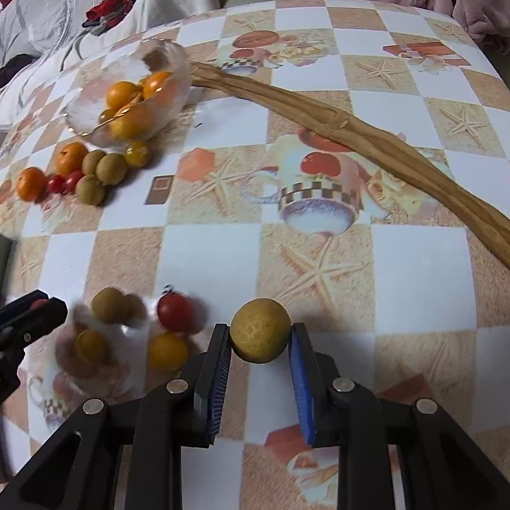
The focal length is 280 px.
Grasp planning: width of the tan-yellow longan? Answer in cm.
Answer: That'd be about 2.5 centimetres.
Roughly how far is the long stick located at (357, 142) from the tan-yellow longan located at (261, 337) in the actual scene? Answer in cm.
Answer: It comes to 13.9 centimetres.
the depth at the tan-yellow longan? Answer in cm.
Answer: 10.4 centimetres.
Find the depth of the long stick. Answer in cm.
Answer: Maybe 16.6 centimetres.
